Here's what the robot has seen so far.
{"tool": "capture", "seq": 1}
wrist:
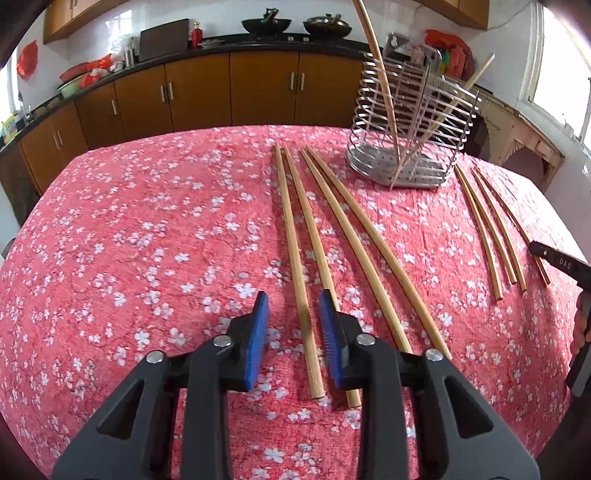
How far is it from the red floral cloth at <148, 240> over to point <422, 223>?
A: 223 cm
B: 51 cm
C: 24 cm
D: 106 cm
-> C
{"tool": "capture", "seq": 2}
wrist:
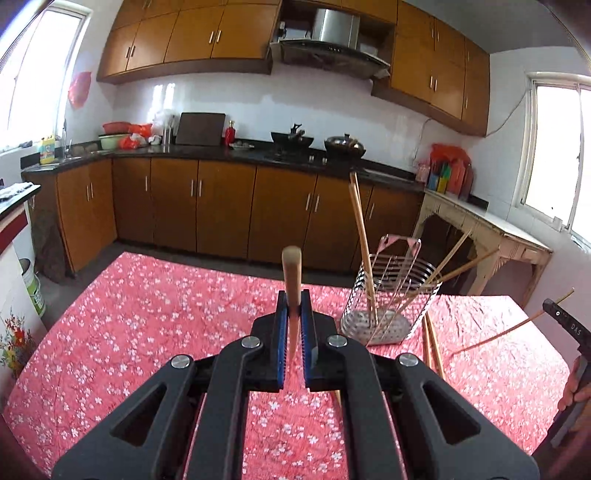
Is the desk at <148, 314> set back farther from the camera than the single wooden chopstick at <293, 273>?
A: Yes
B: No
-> A
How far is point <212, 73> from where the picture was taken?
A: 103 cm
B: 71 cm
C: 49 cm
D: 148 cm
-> D
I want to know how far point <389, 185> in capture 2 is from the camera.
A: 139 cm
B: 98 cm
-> A
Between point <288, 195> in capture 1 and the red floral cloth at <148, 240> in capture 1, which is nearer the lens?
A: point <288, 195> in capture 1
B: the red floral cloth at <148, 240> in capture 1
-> B
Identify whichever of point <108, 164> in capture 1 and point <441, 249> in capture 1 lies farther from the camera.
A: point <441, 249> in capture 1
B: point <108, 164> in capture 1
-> B
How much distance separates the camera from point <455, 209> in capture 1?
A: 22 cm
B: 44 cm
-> A
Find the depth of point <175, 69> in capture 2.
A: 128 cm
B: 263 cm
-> A
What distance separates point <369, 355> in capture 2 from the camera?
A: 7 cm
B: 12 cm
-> A
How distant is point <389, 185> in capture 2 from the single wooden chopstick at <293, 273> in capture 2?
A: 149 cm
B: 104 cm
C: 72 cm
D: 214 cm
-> A
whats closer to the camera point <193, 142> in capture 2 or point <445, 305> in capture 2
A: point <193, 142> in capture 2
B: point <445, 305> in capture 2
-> B
